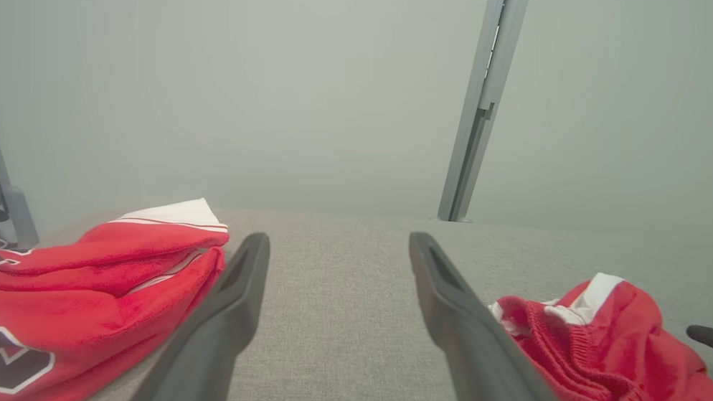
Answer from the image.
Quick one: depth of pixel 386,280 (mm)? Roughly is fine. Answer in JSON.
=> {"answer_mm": 330}
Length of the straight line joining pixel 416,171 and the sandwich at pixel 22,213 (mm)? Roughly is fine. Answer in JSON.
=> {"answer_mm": null}
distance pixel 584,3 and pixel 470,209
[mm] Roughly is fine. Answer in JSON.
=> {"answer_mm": 432}
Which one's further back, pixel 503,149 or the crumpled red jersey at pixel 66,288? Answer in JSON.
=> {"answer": "pixel 503,149"}
